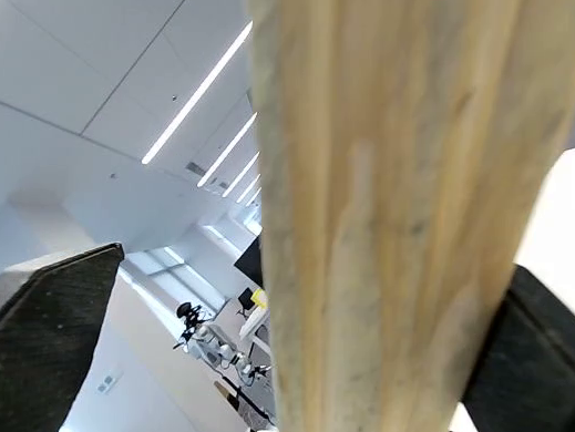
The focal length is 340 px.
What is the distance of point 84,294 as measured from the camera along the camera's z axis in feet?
0.24

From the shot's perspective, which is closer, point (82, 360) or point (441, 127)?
point (441, 127)

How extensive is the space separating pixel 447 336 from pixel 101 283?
0.257ft

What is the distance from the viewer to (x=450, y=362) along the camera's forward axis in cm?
6.6

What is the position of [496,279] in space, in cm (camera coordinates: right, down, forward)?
(3.6, 1.1, 5.9)

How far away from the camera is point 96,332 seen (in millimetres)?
78

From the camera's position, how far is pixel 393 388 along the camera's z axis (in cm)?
6.6

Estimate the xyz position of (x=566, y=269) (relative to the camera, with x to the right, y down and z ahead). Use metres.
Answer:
(0.365, 0.071, 0.460)

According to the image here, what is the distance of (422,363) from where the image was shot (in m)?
0.07

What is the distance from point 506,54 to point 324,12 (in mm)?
23

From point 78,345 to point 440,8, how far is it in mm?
86

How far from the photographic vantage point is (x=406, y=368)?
0.06m

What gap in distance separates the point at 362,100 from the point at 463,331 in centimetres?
4.7

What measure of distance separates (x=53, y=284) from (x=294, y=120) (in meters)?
0.06

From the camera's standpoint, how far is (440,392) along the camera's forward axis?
69 mm

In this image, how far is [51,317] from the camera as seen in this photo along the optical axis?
0.06 m

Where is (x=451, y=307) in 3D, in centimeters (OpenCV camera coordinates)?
(2.8, 1.6, 6.0)

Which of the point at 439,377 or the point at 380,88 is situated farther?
the point at 439,377

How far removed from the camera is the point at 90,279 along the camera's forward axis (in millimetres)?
77
